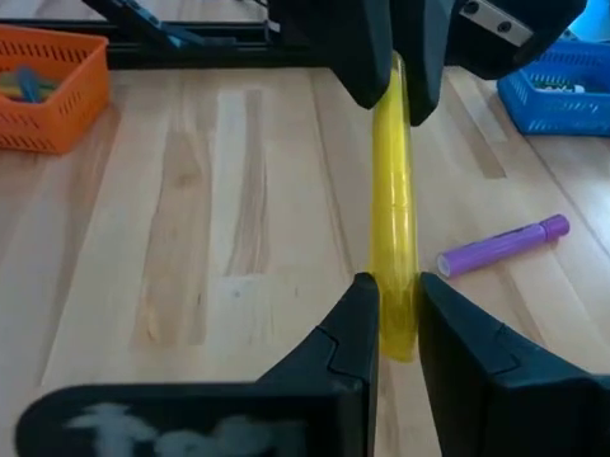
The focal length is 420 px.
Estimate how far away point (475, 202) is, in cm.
36.2
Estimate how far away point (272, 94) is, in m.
0.44
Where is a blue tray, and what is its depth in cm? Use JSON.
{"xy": [605, 112], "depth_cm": 41.6}
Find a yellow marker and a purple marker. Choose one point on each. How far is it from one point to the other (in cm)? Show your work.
Yellow marker: pixel (394, 245), depth ≈ 10.7 cm
Purple marker: pixel (473, 255), depth ≈ 30.3 cm
Offset across the image ≈ 7.4 cm
Depth offset = 30.3 - 10.7 = 19.6 cm
Straight-line distance = √(offset across the image² + depth offset²) = √(7.4² + 19.6²) = 21.0 cm
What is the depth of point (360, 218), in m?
0.34
